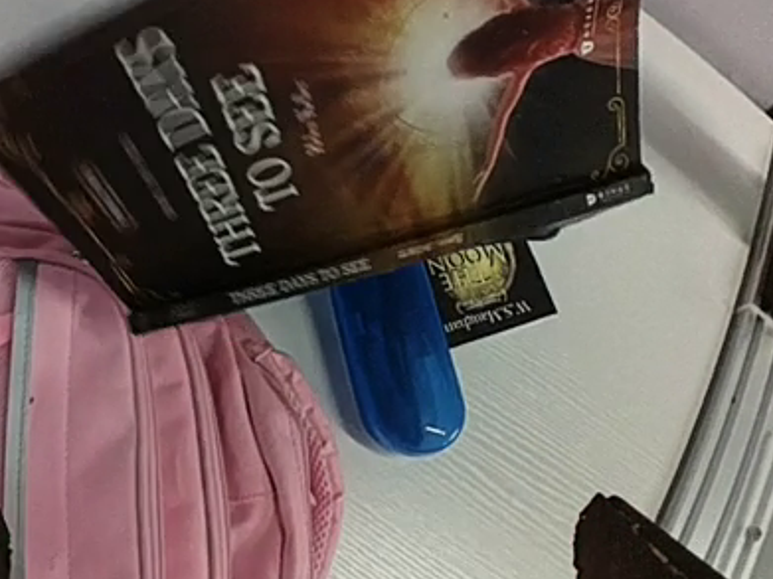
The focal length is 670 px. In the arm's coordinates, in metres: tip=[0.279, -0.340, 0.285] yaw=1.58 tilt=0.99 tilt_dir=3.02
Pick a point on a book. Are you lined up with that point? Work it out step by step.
Book: pixel (337, 113)
Going straight down, the gripper lands at: (212, 548)
Error right in the image ≈ 0.022 m
Error up in the image ≈ 0.125 m
Image right, in the arm's axes = (cos(yaw), sin(yaw)) = (cos(1.58), sin(1.58)) = (-0.009, 1.000)
Image up, in the arm's axes = (-sin(yaw), cos(yaw)) = (-1.000, -0.009)
Move = error right × image right + error up × image up = 0.022 × (-0.009, 1.000) + 0.125 × (-1.000, -0.009) = (-0.125, 0.021) m
New position = tip + move = (0.279, -0.340) + (-0.125, 0.021) = (0.154, -0.319) m
Length of the move = √((-0.125)² + 0.021²) = 0.127 m
Lined up (within 0.02 m)? 0.127 ≥ 0.02, so no
